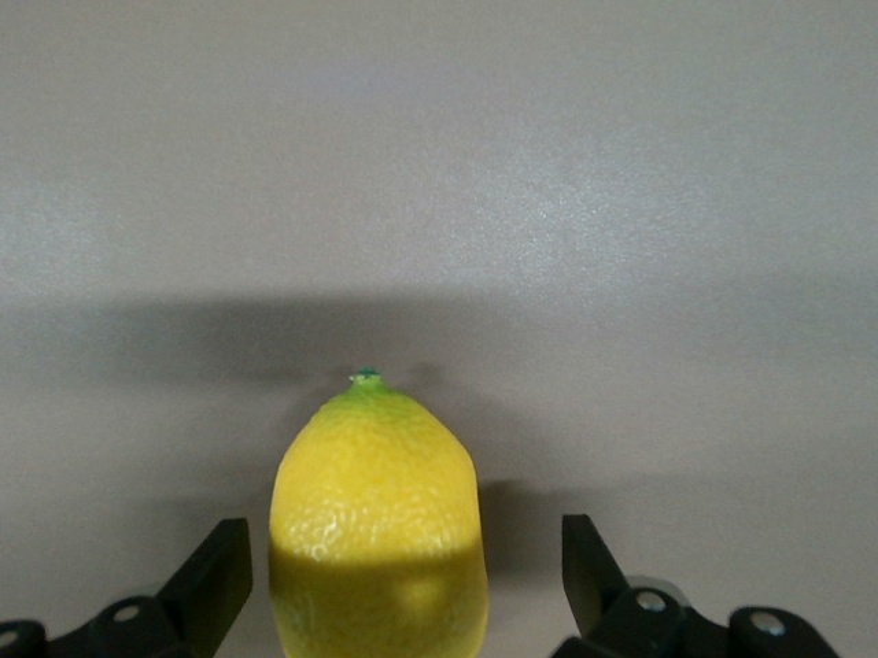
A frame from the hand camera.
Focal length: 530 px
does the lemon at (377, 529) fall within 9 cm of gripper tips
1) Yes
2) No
1

